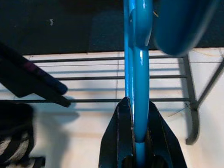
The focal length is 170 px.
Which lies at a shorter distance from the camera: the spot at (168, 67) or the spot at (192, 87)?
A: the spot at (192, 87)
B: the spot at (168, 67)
A
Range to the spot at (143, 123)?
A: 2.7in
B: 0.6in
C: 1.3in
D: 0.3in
A
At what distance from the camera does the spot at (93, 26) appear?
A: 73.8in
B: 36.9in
B
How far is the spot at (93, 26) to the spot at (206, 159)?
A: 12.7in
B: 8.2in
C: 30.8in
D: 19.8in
C
